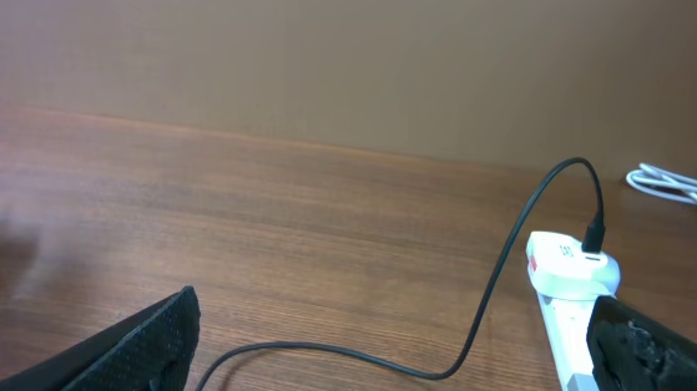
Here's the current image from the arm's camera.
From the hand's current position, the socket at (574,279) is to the right.
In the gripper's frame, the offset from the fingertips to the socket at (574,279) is 14.3 cm right, 14.8 cm down and 18.8 cm forward.
